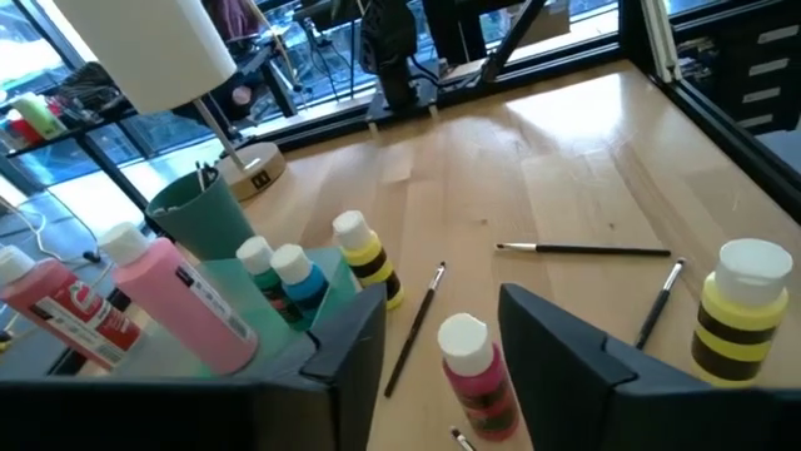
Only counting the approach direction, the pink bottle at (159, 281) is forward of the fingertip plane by 17.9 cm.
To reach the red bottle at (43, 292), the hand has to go left.
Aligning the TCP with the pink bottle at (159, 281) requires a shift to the left.
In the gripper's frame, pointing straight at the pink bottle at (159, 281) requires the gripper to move down.
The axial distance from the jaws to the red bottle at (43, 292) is 21.9 cm.
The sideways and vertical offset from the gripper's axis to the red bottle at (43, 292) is 33.3 cm to the left and 11.9 cm down.
